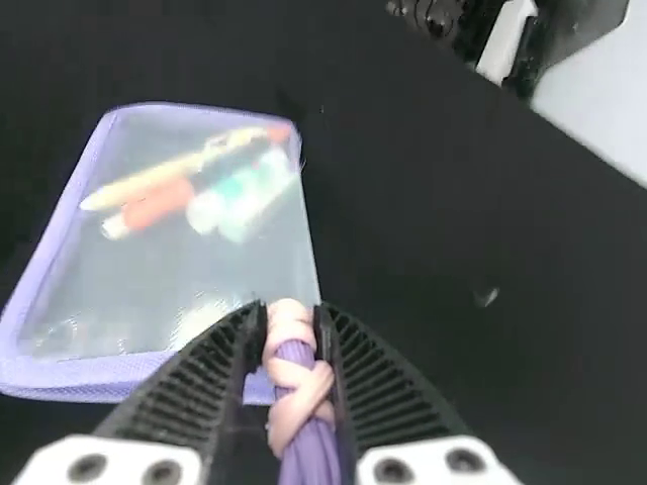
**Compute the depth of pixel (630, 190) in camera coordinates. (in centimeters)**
40.9 centimeters.

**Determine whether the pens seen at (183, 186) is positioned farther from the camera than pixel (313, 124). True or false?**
False.

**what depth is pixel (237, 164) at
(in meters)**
0.255 meters.

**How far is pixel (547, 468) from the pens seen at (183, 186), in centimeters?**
34.4 centimeters.

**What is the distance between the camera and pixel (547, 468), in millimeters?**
358 millimeters.

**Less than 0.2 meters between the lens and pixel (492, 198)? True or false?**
False.

